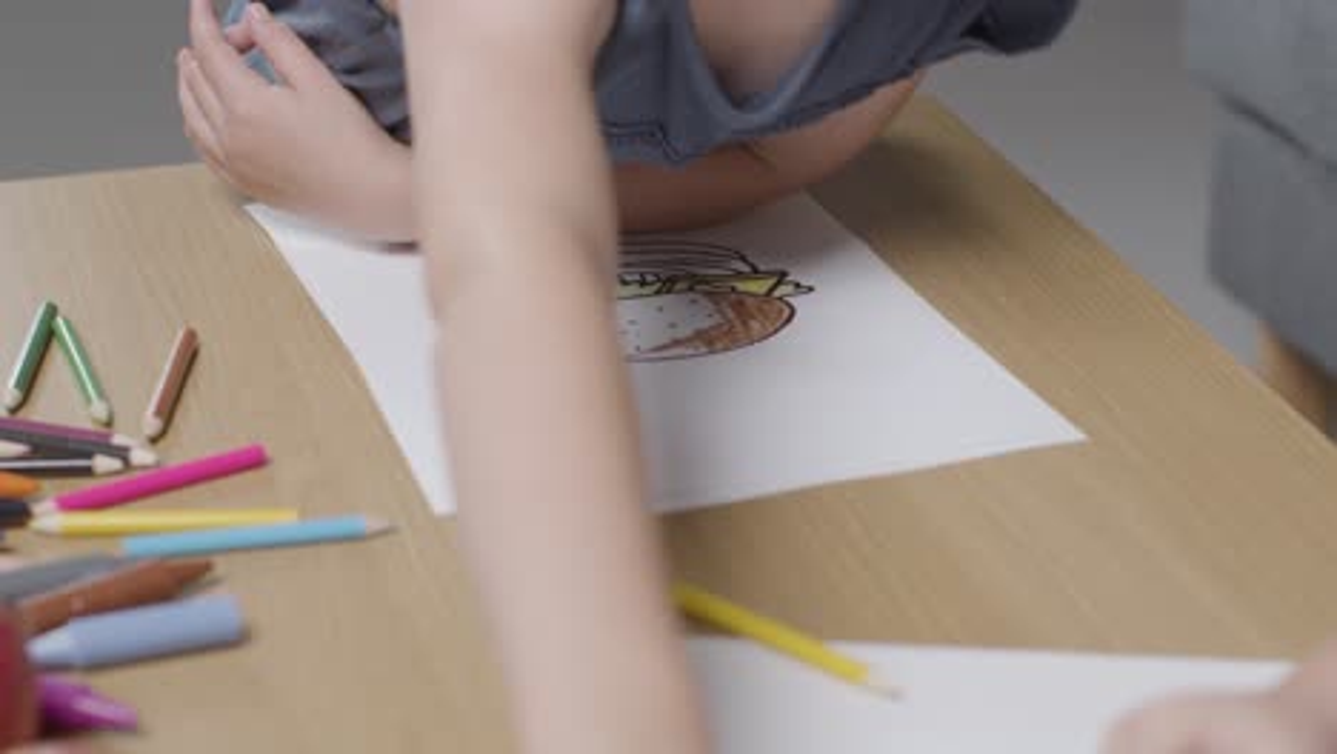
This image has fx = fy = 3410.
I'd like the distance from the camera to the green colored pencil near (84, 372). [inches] Estimated at 46.9 inches.
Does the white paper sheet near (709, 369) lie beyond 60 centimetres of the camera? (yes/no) Yes.
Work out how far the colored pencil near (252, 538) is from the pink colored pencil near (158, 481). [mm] That's roughly 49 millimetres.
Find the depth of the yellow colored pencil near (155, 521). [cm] I'd say 110.0 centimetres.
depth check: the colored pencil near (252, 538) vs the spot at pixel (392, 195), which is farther The spot at pixel (392, 195) is further away.
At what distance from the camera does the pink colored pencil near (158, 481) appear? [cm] I'd say 112.2 centimetres.
